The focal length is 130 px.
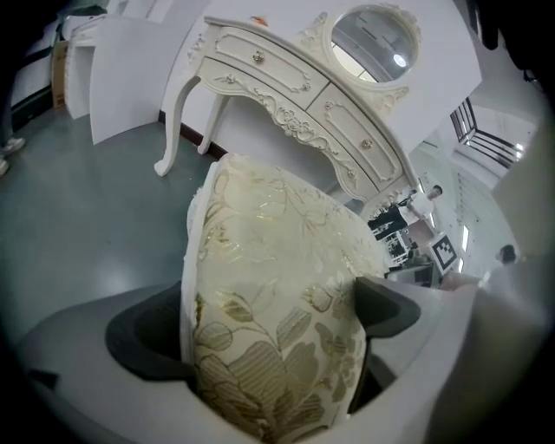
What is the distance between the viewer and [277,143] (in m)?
0.81

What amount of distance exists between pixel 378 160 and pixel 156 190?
87.7cm

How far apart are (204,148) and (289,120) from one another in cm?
70.6

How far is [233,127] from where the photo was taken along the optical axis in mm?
818

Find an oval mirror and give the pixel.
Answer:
(373, 39)

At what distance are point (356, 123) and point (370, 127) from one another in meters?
0.04

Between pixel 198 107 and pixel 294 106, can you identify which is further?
pixel 198 107

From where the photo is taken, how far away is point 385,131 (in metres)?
0.28

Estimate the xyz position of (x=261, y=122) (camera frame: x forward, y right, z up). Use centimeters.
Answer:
(75.8, -10.4, 65.5)

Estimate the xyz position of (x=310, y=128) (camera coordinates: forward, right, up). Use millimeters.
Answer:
(362, 108, 293)

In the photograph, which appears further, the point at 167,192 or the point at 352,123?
the point at 167,192

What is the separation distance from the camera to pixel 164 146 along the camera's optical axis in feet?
1.89

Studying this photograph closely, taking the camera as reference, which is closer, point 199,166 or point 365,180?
point 365,180

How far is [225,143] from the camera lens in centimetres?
90.9

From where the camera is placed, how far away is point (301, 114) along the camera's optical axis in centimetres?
34.7

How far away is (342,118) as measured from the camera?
304 millimetres

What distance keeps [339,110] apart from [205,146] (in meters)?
0.86

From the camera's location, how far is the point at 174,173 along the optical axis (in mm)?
556

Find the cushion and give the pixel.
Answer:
[277,311]
